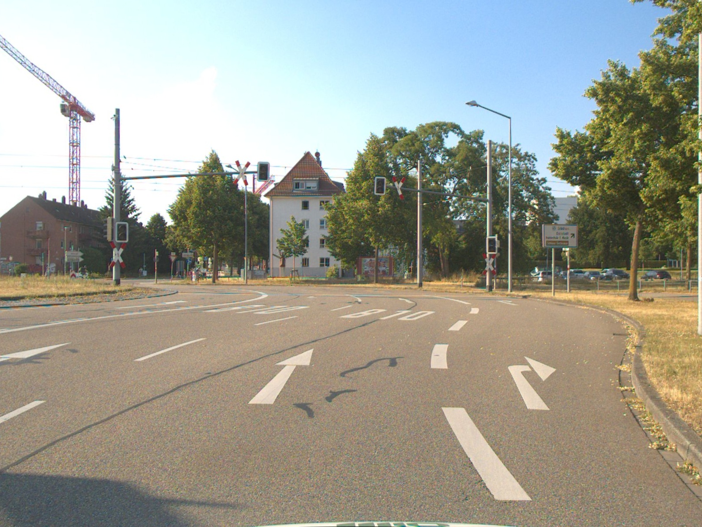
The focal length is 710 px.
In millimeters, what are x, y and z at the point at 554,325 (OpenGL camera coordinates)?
(5237, -1506, -18199)

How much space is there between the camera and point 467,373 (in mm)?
10066

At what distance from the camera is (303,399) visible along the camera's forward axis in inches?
317

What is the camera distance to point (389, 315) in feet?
67.8

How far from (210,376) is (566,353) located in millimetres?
6373

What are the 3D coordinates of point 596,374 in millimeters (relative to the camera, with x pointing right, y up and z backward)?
(3603, -1548, -10373)

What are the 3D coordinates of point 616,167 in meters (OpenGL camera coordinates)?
(10.18, 3.48, -27.07)

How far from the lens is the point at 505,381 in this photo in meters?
9.50

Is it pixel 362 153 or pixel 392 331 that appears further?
pixel 362 153

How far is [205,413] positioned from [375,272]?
49.8 metres

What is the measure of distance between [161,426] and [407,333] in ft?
29.6

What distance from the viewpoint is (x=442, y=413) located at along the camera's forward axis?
7355 mm

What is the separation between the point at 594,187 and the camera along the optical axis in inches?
1170

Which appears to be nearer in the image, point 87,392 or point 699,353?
point 87,392

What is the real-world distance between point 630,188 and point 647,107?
31.0 ft

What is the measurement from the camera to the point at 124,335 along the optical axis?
14437 millimetres

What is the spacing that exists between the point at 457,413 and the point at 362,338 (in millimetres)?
7076

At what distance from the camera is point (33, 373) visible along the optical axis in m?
9.60

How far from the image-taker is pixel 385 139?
202 feet

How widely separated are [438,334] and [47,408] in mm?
9525

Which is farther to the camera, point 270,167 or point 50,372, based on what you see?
point 270,167

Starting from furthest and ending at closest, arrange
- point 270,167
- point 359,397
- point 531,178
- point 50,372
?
point 531,178 → point 270,167 → point 50,372 → point 359,397

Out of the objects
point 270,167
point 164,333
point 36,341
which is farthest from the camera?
point 270,167
